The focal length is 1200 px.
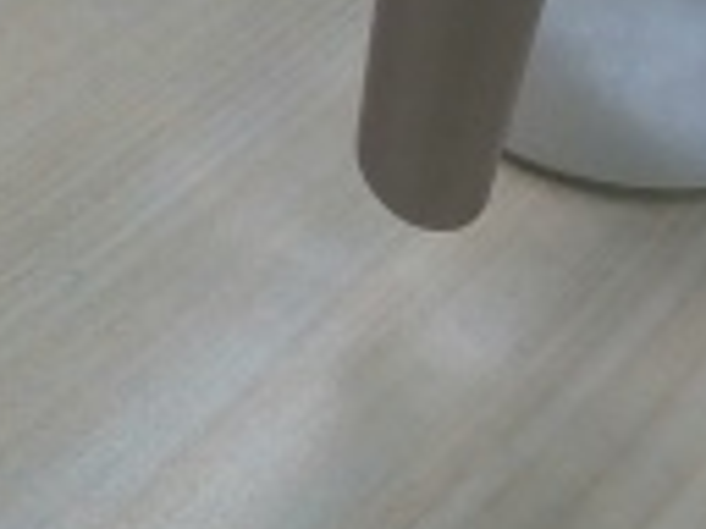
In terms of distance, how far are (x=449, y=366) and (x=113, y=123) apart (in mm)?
65

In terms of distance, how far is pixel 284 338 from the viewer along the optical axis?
162mm

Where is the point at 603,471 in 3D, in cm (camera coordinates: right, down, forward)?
(3.2, 2.6, 15.3)

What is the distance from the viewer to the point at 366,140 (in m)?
0.142

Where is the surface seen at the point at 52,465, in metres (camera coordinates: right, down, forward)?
(-0.038, 0.025, 0.149)

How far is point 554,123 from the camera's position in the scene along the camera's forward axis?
0.568ft

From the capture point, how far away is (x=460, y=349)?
16.3 cm

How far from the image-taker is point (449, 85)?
0.418 feet

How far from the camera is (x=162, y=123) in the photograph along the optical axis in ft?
0.603

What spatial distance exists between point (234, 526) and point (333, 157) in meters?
0.061

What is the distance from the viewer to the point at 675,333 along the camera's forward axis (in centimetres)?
16.6

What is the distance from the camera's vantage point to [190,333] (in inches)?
6.36

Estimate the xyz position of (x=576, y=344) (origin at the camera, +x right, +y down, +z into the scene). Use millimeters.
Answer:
(30, 11, 164)

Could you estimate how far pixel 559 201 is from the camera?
179 millimetres
